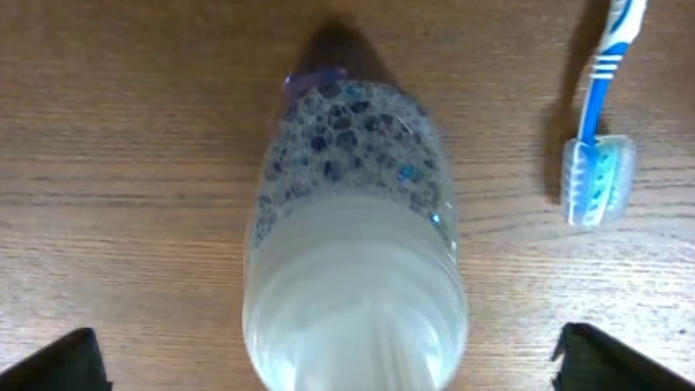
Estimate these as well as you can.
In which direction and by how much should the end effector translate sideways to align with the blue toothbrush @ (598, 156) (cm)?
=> right: 10.1 centimeters
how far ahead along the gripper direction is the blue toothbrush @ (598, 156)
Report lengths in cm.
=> 11.4 centimeters
